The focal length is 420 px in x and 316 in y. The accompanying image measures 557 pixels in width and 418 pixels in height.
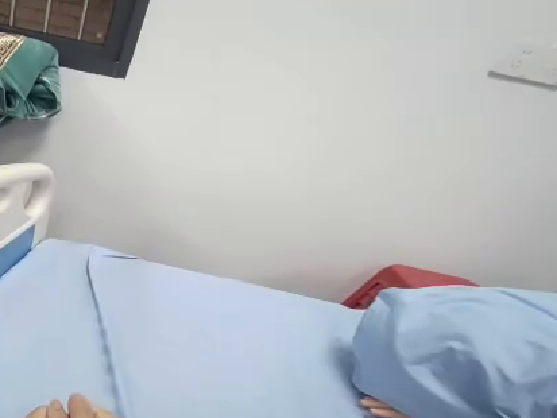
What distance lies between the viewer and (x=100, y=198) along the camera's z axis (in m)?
1.257

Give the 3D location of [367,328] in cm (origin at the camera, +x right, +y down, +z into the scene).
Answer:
(14.4, 27.2, 79.6)

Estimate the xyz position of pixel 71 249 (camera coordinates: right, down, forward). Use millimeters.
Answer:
(-449, 113, 860)

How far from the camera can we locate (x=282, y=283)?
1524 millimetres

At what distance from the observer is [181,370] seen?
60.4 centimetres

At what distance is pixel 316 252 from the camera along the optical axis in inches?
61.42

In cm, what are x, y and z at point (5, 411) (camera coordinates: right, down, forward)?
(-30.7, 31.9, 39.0)

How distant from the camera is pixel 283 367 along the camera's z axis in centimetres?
74.1

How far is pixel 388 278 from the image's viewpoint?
166.9 cm

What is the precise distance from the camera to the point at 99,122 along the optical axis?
124.3cm

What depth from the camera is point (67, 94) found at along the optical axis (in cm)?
121.0

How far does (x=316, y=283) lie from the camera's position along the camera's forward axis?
1574mm
